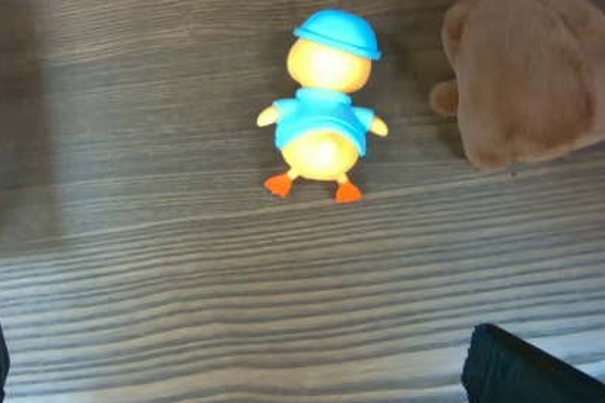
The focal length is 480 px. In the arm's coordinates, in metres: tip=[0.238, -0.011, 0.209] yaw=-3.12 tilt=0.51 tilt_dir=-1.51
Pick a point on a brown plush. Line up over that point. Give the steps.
Brown plush: at (542, 97)
Where the gripper would land: (253, 244)
Gap right in the image ≈ 0.148 m
Gap up in the image ≈ 0.082 m
Image right, in the arm's axes = (cos(yaw), sin(yaw)) = (cos(-3.12), sin(-3.12)) = (-1.000, -0.022)
Image up, in the arm's axes = (-sin(yaw), cos(yaw)) = (0.022, -1.000)
Move = gap right × image right + gap up × image up = 0.148 × (-1.000, -0.022) + 0.082 × (0.022, -1.000) = (-0.146, -0.085) m
Goal = tip + move = (0.238, -0.011) + (-0.146, -0.085) = (0.092, -0.096) m
Distance to move = √((-0.146)² + (-0.085)²) = 0.169 m
Lined up before moving (within 0.02 m)? 0.169 ≥ 0.02, so no
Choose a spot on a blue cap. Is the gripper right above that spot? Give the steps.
Blue cap: at (333, 28)
Where the gripper would land: (253, 244)
Gap right in the image ≈ 0.047 m
Gap up in the image ≈ 0.129 m
Image right, in the arm's axes = (cos(yaw), sin(yaw)) = (cos(-3.12), sin(-3.12)) = (-1.000, -0.022)
Image up, in the arm's axes = (-sin(yaw), cos(yaw)) = (0.022, -1.000)
Move = gap right × image right + gap up × image up = 0.047 × (-1.000, -0.022) + 0.129 × (0.022, -1.000) = (-0.044, -0.130) m
Goal = tip + move = (0.238, -0.011) + (-0.044, -0.130) = (0.194, -0.141) m
Distance to move = √((-0.044)² + (-0.130)²) = 0.137 m
Lined up (within 0.02 m)? 0.137 ≥ 0.02, so no
